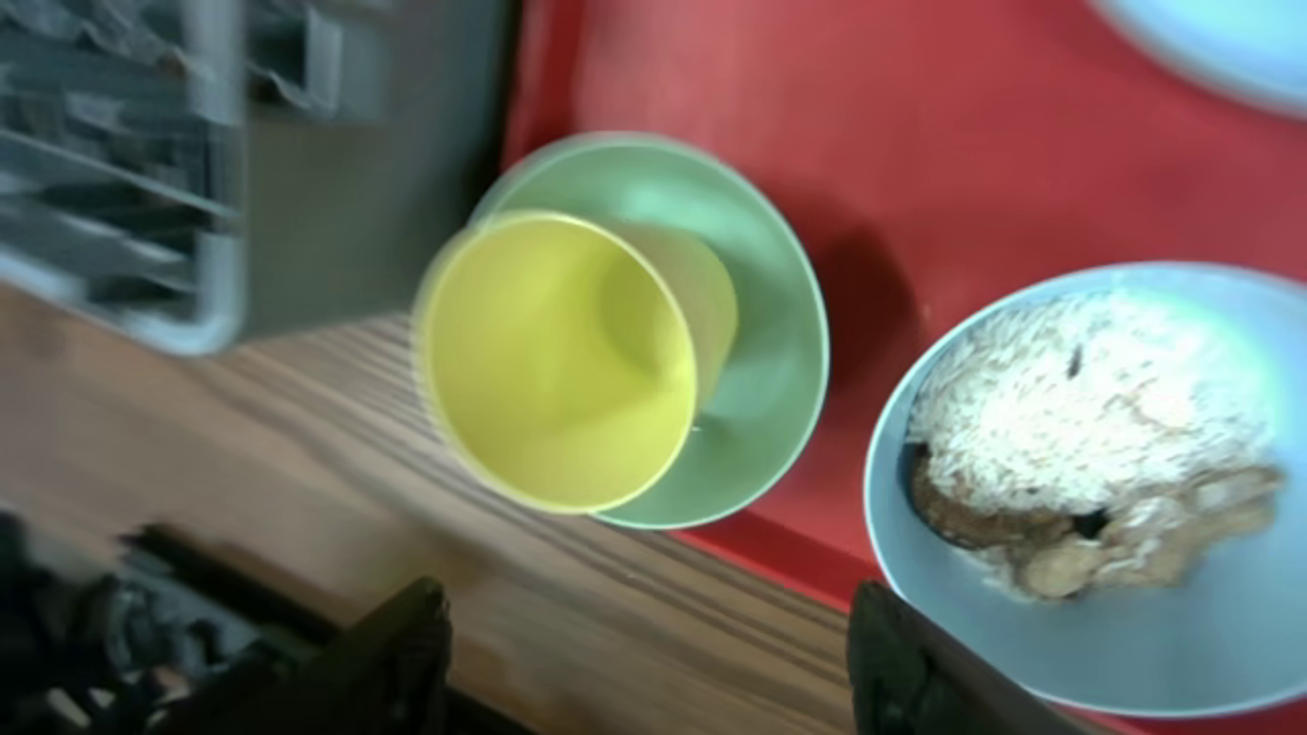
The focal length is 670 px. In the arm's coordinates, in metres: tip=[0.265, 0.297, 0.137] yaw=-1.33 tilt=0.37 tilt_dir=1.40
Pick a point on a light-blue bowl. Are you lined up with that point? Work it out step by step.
Light-blue bowl: pixel (1191, 652)
Going straight down, the gripper lands at: (786, 368)
Gap right in the image ≈ 0.117 m
Gap up in the image ≈ -0.066 m
Image right, in the arm's axes = (cos(yaw), sin(yaw)) = (cos(-1.33), sin(-1.33)) = (0.238, -0.971)
Image up, in the arm's axes = (-sin(yaw), cos(yaw)) = (0.971, 0.238)
Move = gap right * image right + gap up * image up = 0.117 * (0.238, -0.971) + (-0.066) * (0.971, 0.238) = (-0.036, -0.129) m
New position = tip + move = (0.265, 0.297) + (-0.036, -0.129) = (0.229, 0.168) m
Distance to move = sqrt((-0.036)^2 + (-0.129)^2) = 0.134 m
Lined up (within 0.02 m)? 0.134 >= 0.02, so no
